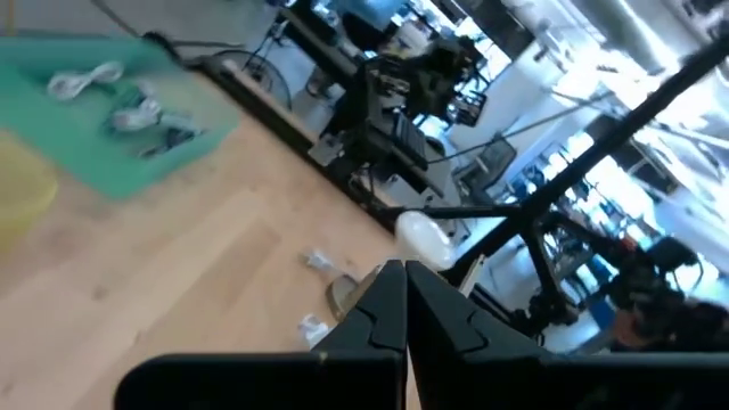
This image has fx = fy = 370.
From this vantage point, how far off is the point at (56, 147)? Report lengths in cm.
39.1
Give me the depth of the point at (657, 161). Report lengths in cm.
396.0
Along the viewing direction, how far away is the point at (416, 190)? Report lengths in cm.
116.5
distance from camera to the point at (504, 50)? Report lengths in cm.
451.2
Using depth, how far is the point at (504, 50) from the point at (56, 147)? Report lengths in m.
4.958
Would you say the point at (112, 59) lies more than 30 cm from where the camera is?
Yep
